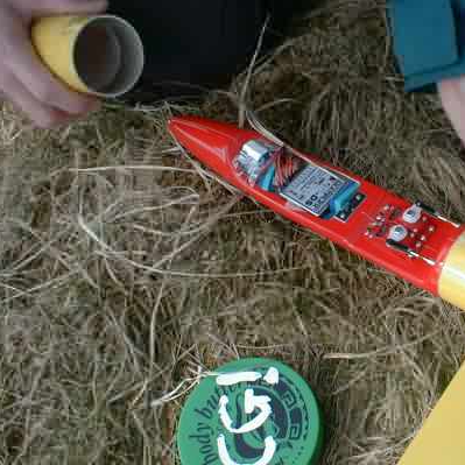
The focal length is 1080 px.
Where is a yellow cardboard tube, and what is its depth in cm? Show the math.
Position in the image: (91, 53)
Opposite edges: (30, 32), (142, 70)
Apparent span = √((142 - 30)² + (70 - 32)²) = 118 px
Physical span ≈ 8.0 cm
Distance from the camera = focal length · physical span / apparent span = 1080 · 8.0 / 118 = 73.2 cm
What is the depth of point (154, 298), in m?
0.775
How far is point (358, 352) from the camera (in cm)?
74.2
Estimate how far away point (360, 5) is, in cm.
88.8
